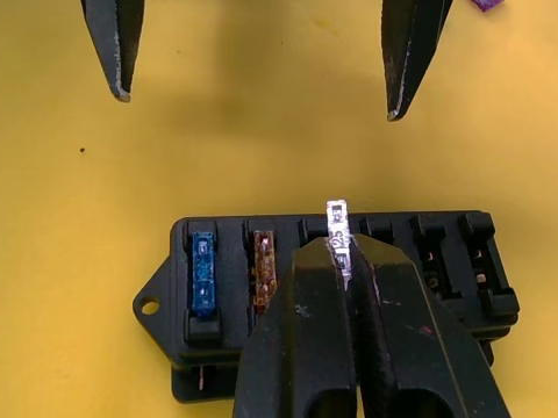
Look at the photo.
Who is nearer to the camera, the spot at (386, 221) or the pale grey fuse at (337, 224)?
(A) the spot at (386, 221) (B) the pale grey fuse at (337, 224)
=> B
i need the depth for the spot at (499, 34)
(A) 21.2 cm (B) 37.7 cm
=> A
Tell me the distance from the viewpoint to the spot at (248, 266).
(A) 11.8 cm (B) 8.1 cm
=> A
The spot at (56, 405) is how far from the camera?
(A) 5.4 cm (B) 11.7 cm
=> B
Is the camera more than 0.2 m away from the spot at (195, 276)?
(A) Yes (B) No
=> B
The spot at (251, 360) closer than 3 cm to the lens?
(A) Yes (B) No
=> B
